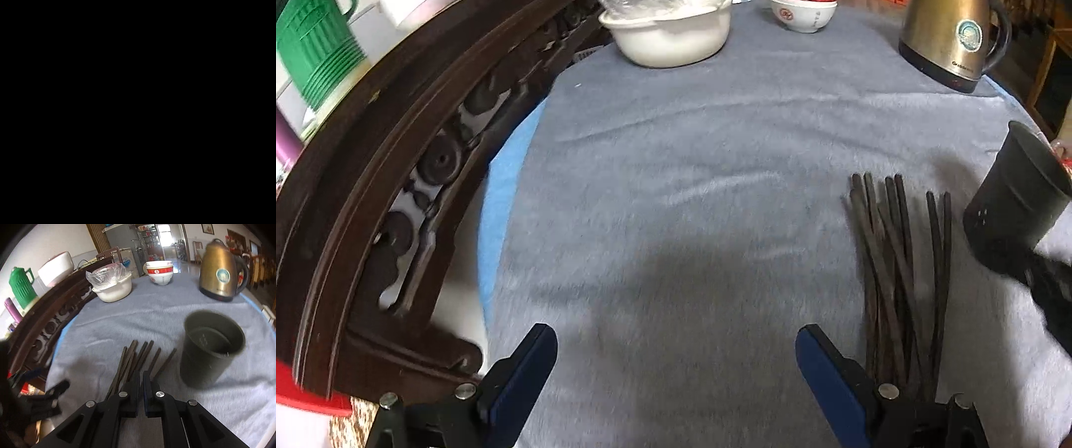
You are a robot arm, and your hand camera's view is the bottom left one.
Determine the distance from the point at (142, 269) to the dark perforated holder cup at (207, 362). (Unit: centimetres) -> 297.4cm
Need the closer of the point at (150, 432) and the dark perforated holder cup at (207, 362) to the camera. -> The dark perforated holder cup at (207, 362)
How far away does the point at (131, 366) sit from the point where this was shot, in centimetres? -> 20.8cm
